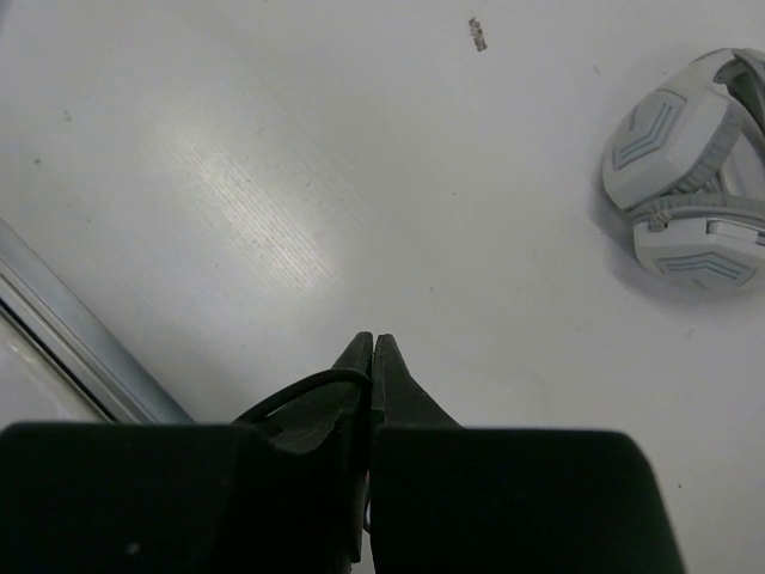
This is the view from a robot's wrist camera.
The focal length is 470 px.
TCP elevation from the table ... 0.215 metres
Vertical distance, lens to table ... 0.364 metres
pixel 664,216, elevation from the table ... 0.082 metres
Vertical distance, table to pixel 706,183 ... 0.077 metres
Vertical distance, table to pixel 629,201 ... 0.049 metres
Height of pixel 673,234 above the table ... 0.078 metres
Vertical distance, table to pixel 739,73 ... 0.056 metres
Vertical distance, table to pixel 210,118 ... 0.000 metres
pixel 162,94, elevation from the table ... 0.000 metres
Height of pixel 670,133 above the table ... 0.083 metres
